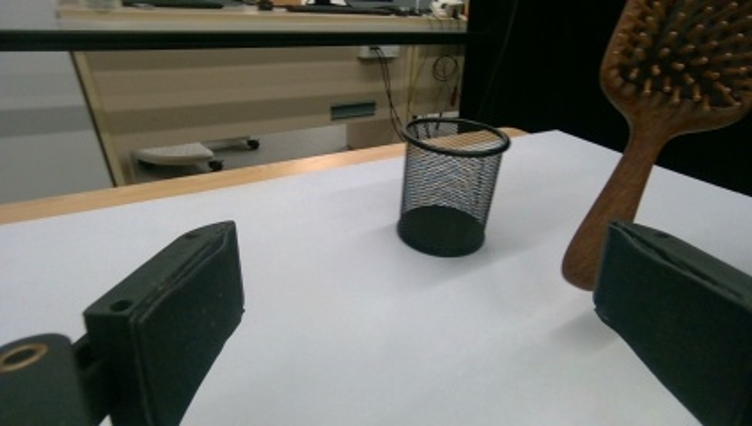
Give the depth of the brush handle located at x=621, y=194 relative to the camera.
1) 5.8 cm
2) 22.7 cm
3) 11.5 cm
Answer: 2
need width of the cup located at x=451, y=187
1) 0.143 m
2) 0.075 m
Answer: 2
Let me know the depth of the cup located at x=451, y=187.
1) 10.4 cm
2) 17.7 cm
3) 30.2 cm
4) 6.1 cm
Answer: 3
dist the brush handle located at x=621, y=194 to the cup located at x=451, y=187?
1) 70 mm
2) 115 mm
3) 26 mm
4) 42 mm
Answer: 2
